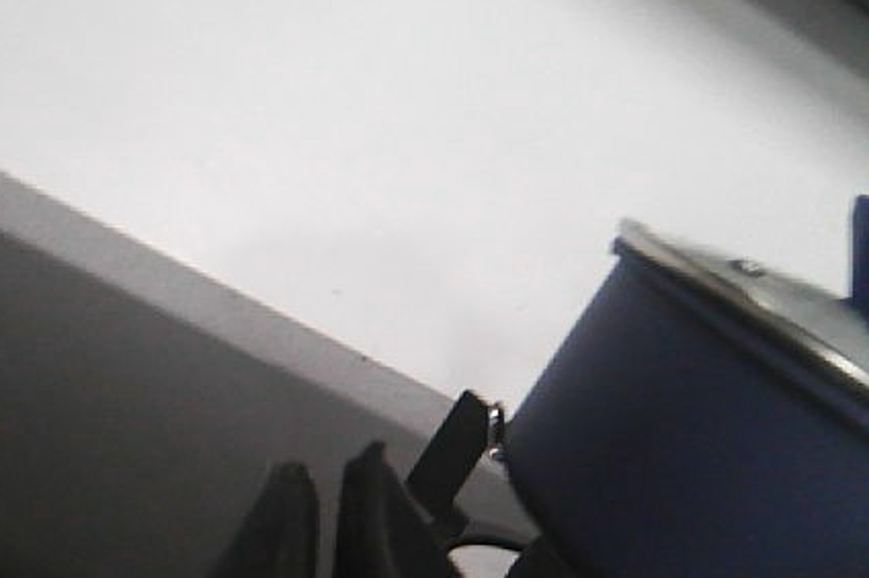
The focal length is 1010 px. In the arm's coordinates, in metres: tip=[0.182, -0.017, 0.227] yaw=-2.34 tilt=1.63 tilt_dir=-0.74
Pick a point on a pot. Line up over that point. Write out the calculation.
Pot: at (745, 445)
Going straight down, the gripper lands: below the picture
Gap right in the picture ≈ 0.128 m
Gap up in the picture ≈ 0.139 m
Picture right, in the arm's axes = (cos(yaw), sin(yaw)) = (cos(-2.34), sin(-2.34)) = (-0.696, -0.718)
Picture up, in the arm's axes = (-sin(yaw), cos(yaw)) = (0.718, -0.696)
Move = gap right × picture right + gap up × picture up = 0.128 × (-0.696, -0.718) + 0.139 × (0.718, -0.696) = (0.011, -0.189) m
Goal = tip + move = (0.182, -0.017) + (0.011, -0.189) = (0.193, -0.206) m
Distance to move = √(0.011² + (-0.189)²) = 0.189 m
Lined up to begin with (within 0.02 m)? 0.189 ≥ 0.02, so no
